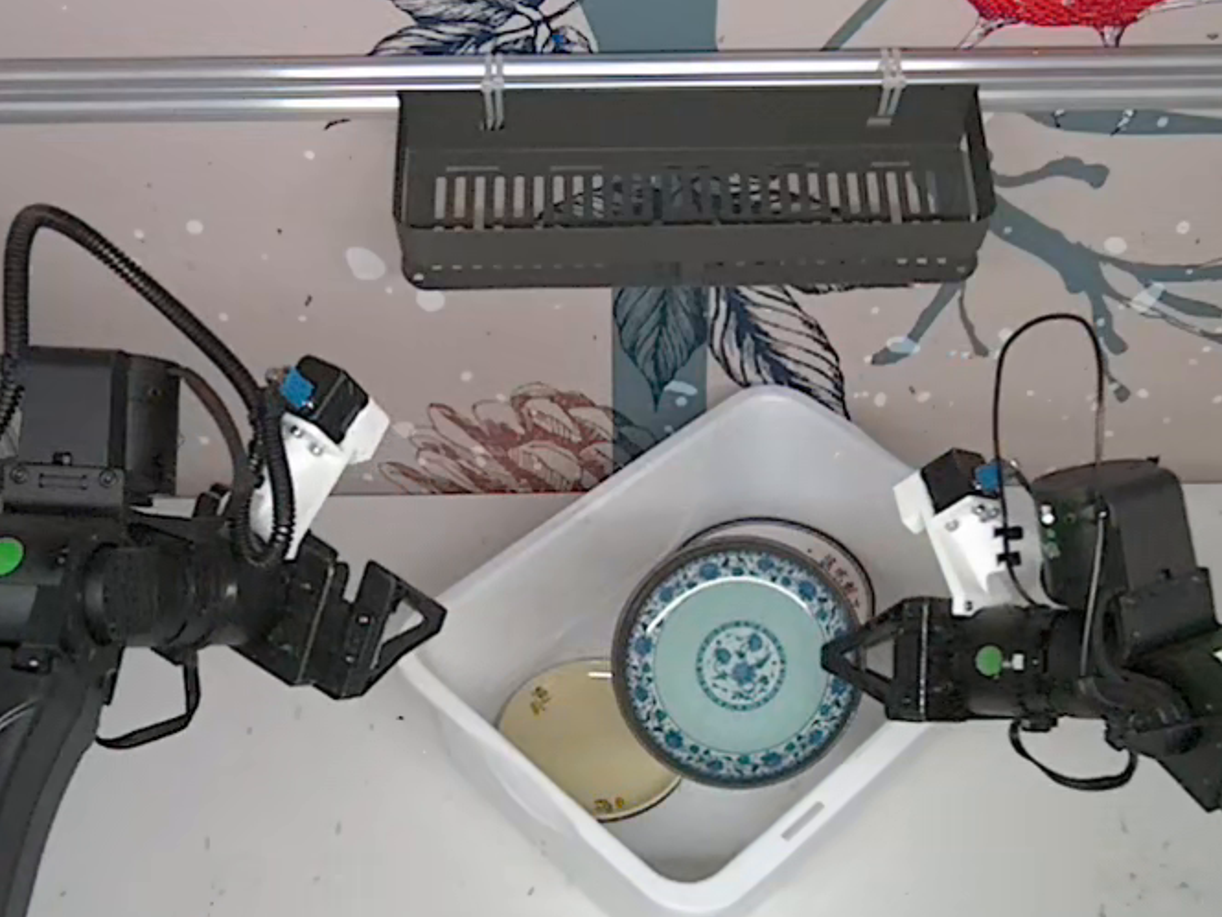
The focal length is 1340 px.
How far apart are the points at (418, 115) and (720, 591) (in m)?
0.408
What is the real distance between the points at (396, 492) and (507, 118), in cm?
42.0
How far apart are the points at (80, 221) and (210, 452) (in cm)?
64.6
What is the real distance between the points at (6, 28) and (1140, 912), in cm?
102.8
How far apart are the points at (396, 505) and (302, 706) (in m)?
0.248
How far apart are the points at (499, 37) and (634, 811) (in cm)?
56.7
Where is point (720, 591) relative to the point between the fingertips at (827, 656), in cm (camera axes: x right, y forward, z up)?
-6.3, 1.0, 3.9
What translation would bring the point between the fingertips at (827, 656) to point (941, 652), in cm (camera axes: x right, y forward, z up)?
4.5, -9.4, 0.4
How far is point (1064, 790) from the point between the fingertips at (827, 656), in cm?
16.4
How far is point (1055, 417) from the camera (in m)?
1.222
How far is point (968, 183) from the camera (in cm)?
93.6
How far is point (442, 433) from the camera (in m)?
1.223
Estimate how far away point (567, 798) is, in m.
0.870
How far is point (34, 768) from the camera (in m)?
0.542
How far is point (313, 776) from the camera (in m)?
1.036
